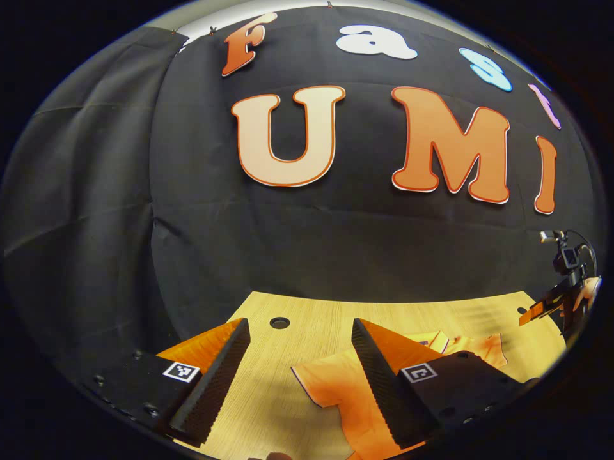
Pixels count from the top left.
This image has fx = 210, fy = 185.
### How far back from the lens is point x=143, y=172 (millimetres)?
~512 millimetres

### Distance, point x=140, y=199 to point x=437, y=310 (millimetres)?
~1116 millimetres

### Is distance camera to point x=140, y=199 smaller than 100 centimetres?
yes

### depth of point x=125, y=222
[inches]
~18.2 inches

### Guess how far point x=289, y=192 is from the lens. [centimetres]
~59.2 centimetres

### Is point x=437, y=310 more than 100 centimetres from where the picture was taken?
no

